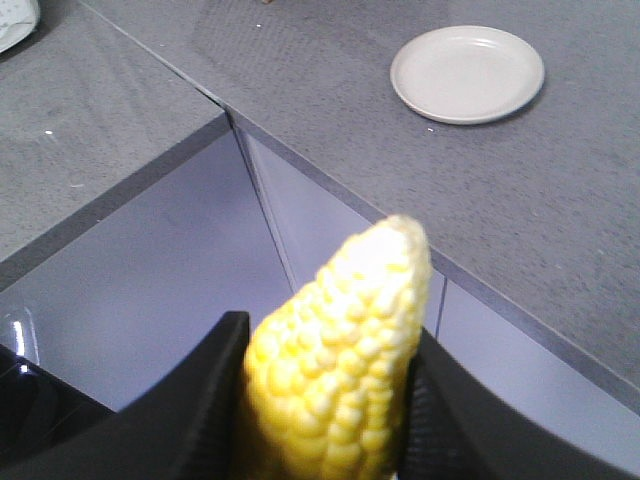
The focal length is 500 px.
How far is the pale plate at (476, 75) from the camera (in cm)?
65.0
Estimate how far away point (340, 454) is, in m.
0.10
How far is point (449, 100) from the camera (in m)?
0.67
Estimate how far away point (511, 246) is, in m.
0.54
